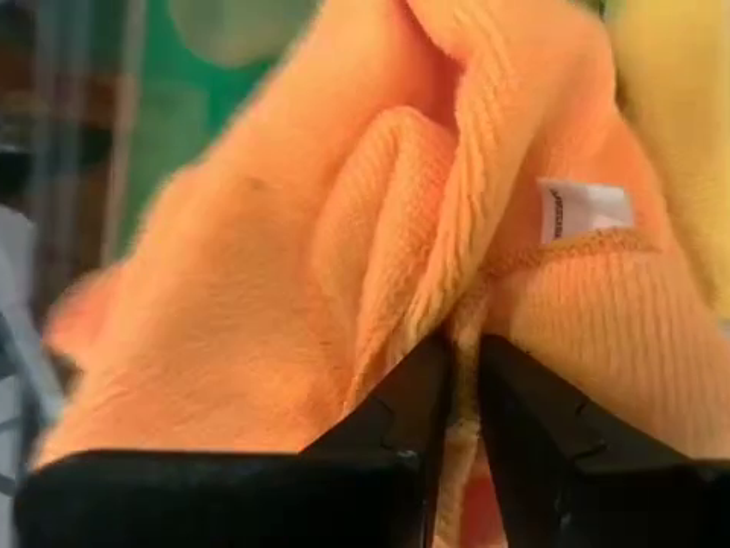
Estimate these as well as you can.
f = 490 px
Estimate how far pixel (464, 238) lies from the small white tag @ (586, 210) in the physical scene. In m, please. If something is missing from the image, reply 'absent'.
0.027 m.
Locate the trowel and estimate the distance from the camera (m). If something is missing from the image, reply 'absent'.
absent
